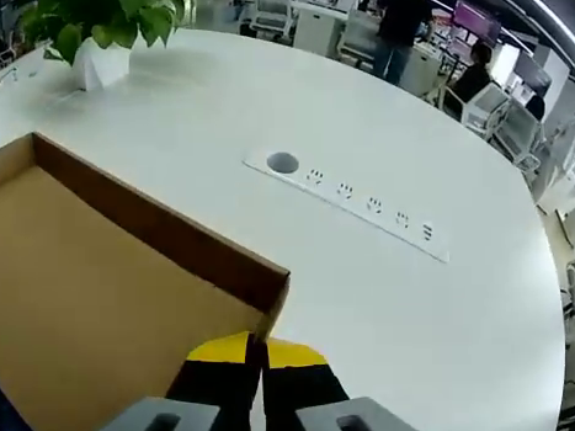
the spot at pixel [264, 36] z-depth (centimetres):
267
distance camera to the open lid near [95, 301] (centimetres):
13
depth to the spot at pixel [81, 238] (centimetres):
16
